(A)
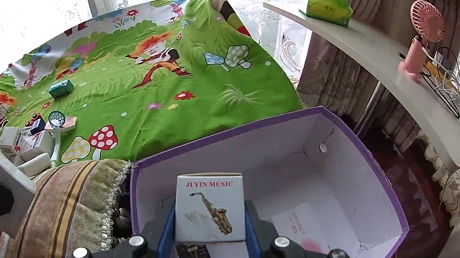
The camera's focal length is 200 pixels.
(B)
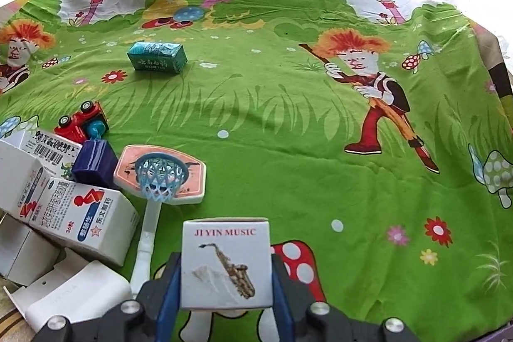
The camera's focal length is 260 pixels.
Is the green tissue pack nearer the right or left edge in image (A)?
right

